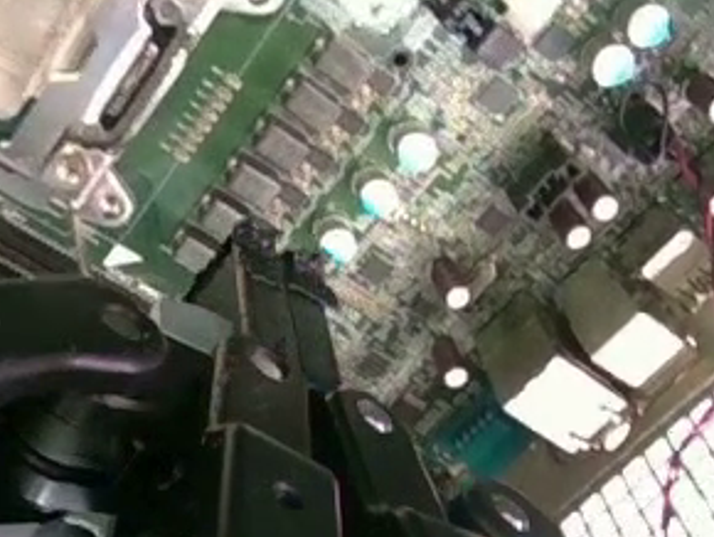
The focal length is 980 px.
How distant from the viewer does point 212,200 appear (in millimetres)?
211

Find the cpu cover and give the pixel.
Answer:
[148, 30]

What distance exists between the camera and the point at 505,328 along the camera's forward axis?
0.234 metres

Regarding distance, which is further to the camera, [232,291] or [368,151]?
[368,151]

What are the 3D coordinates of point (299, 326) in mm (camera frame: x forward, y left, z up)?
(139, 8, -8)

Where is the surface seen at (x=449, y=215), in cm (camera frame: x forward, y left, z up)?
(22.4, -2.0, 1.1)

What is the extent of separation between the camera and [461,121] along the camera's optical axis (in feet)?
0.702

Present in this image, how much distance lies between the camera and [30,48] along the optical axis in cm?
18.6

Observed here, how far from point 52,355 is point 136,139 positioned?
118 millimetres

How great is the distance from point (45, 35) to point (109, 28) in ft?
0.041

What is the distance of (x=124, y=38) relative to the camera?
7.46 inches

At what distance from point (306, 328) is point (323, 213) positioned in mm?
82

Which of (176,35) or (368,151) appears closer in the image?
(176,35)

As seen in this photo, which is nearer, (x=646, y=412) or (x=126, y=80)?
(x=126, y=80)

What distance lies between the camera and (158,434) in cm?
10.8

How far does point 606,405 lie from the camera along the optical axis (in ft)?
0.719

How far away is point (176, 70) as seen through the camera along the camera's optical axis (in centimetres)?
19.6

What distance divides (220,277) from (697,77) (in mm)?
118
